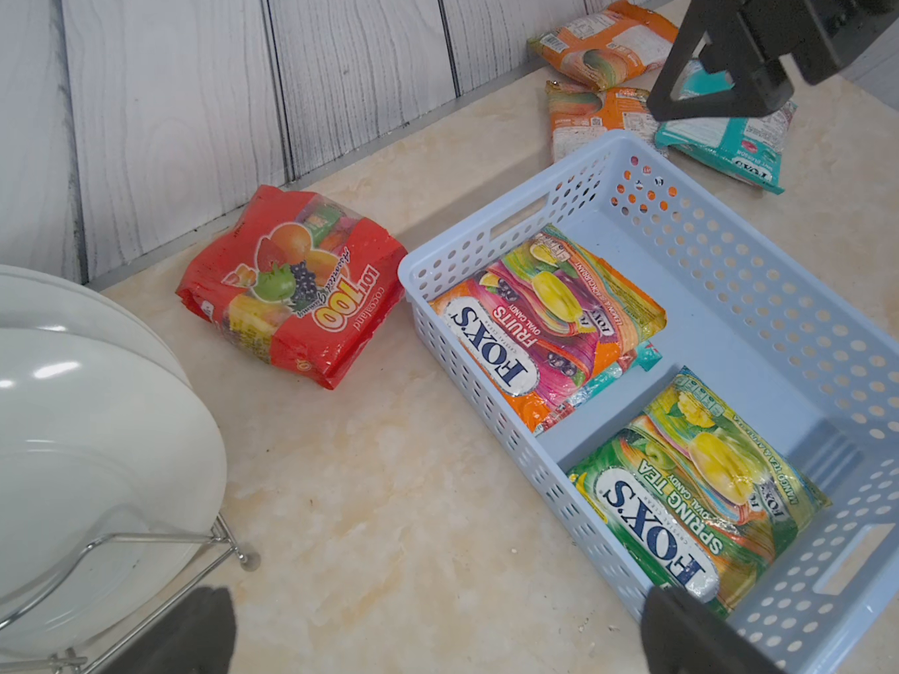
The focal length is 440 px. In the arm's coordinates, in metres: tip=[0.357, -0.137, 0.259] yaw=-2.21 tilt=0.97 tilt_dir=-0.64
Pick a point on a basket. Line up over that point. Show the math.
Basket: at (851, 408)
Where the gripper would land: (424, 600)
Error right in the picture ≈ 0.330 m
Error up in the picture ≈ 0.122 m
Picture right, in the arm's axes = (cos(yaw), sin(yaw)) = (cos(-2.21), sin(-2.21)) = (-0.597, -0.803)
Picture up, in the arm's axes = (-sin(yaw), cos(yaw)) = (0.803, -0.597)
Move = error right × picture right + error up × picture up = 0.330 × (-0.597, -0.803) + 0.122 × (0.803, -0.597) = (-0.099, -0.338) m
Goal = tip + move = (0.357, -0.137) + (-0.099, -0.338) = (0.258, -0.475) m
Length of the move = √((-0.099)² + (-0.338)²) = 0.352 m
Already lined up (within 0.02 m)? 0.352 ≥ 0.02, so no
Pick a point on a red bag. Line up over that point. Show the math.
Red bag: at (296, 286)
Where the gripper would land: (424, 600)
Error right in the picture ≈ -0.102 m
Error up in the picture ≈ 0.212 m
Picture right, in the arm's axes = (cos(yaw), sin(yaw)) = (cos(-2.21), sin(-2.21)) = (-0.597, -0.803)
Picture up, in the arm's axes = (-sin(yaw), cos(yaw)) = (0.803, -0.597)
Move = error right × picture right + error up × picture up = -0.102 × (-0.597, -0.803) + 0.212 × (0.803, -0.597) = (0.231, -0.045) m
Goal = tip + move = (0.357, -0.137) + (0.231, -0.045) = (0.588, -0.182) m
Length of the move = √(0.231² + (-0.045)²) = 0.235 m
Already lined up (within 0.02 m)? 0.235 ≥ 0.02, so no
